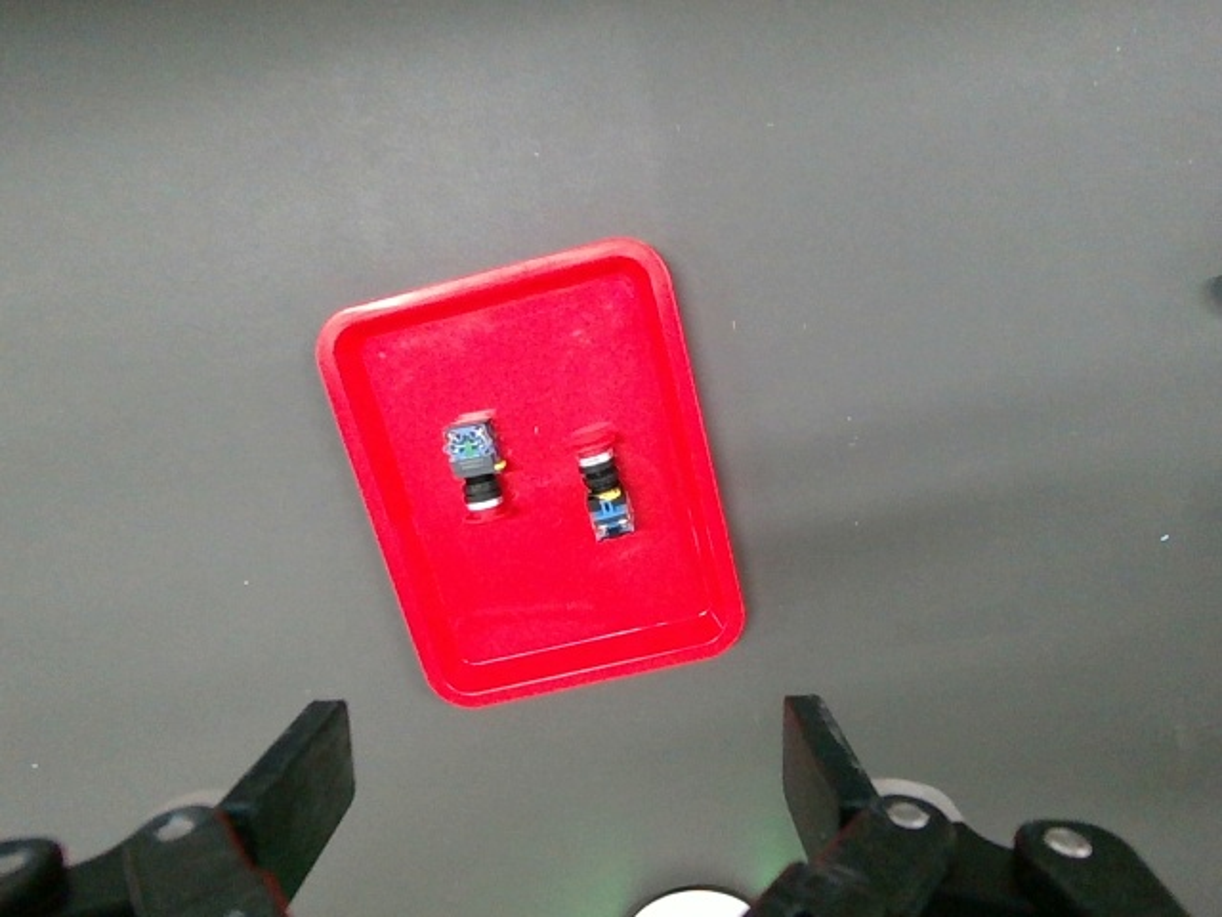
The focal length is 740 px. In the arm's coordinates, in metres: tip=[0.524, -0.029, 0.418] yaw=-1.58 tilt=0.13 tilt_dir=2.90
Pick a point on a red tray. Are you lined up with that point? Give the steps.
Red tray: at (556, 344)
Where the gripper would land: (619, 431)
Gap right in the image ≈ -0.047 m
Gap up in the image ≈ 0.068 m
Image right, in the arm's axes = (cos(yaw), sin(yaw)) = (cos(-1.58), sin(-1.58)) = (-0.009, -1.000)
Image up, in the arm's axes = (-sin(yaw), cos(yaw)) = (1.000, -0.009)
Move = gap right × image right + gap up × image up = -0.047 × (-0.009, -1.000) + 0.068 × (1.000, -0.009) = (0.068, 0.046) m
Target = tip + move = (0.524, -0.029) + (0.068, 0.046) = (0.592, 0.017) m
Length of the move = √(0.068² + 0.046²) = 0.082 m
Lined up (within 0.02 m)? 0.082 ≥ 0.02, so no
